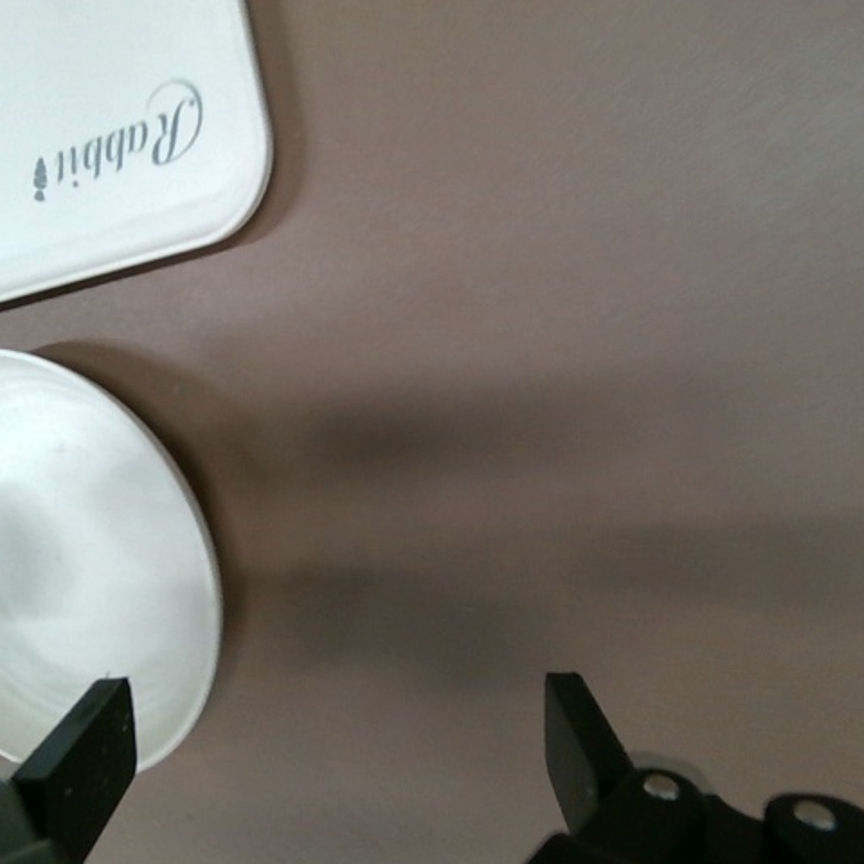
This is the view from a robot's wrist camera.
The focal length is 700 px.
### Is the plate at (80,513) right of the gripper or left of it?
left

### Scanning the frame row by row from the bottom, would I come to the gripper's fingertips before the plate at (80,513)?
yes

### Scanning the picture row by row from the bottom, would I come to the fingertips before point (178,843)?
no

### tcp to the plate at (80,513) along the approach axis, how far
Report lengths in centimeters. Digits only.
15.1

